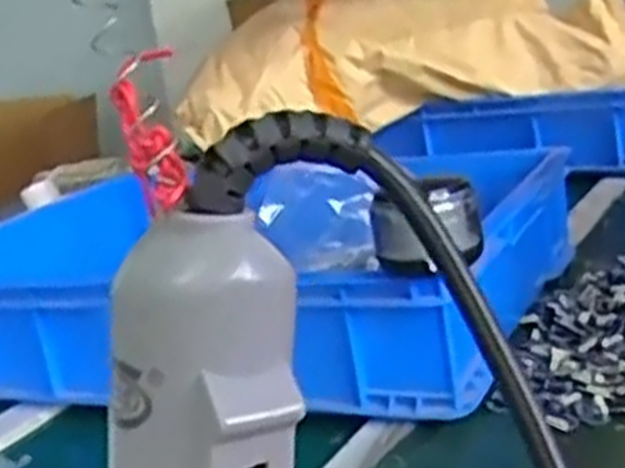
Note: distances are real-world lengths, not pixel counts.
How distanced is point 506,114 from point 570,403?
699 millimetres

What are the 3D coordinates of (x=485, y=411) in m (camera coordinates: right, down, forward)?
(0.133, 0.137, 0.767)

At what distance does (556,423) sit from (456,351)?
0.092 meters

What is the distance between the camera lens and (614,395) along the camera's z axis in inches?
29.45

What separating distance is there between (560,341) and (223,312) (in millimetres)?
709

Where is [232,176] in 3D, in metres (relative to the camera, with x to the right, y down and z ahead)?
(-0.014, -0.010, 0.174)

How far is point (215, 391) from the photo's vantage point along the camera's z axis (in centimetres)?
17.0

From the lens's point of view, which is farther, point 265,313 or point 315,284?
point 315,284

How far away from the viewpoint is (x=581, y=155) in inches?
52.26

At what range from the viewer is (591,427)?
71.8cm

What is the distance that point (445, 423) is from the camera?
0.754 metres

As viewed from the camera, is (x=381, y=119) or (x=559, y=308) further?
(x=381, y=119)

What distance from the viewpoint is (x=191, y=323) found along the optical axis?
171 millimetres

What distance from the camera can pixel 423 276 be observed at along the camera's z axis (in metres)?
0.698

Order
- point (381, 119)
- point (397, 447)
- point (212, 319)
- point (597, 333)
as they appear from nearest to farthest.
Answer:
1. point (212, 319)
2. point (397, 447)
3. point (597, 333)
4. point (381, 119)

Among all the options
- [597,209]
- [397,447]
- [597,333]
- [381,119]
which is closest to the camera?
[397,447]

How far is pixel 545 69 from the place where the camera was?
4.721ft

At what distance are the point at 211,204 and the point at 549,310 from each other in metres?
0.741

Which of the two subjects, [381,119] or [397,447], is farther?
[381,119]

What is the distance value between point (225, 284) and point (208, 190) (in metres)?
0.017

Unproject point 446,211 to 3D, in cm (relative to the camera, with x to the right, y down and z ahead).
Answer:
(9.3, -1.6, 68.8)

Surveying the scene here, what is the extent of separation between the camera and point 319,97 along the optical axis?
1420 millimetres

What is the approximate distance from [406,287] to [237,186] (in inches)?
21.38
